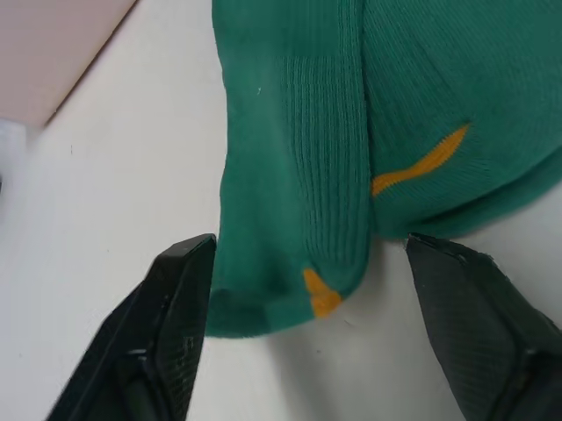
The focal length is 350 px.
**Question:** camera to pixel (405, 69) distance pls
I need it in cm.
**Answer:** 9.3 cm

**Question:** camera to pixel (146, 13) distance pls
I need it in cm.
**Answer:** 25.3 cm

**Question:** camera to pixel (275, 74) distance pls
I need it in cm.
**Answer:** 10.9 cm

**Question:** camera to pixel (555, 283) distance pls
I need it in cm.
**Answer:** 8.4 cm

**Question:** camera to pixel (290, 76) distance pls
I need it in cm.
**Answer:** 10.5 cm

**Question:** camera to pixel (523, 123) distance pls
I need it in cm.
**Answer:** 7.6 cm

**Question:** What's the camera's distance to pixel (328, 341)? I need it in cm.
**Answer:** 10.6 cm

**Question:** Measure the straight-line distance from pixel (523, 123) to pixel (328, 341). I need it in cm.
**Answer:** 7.8 cm

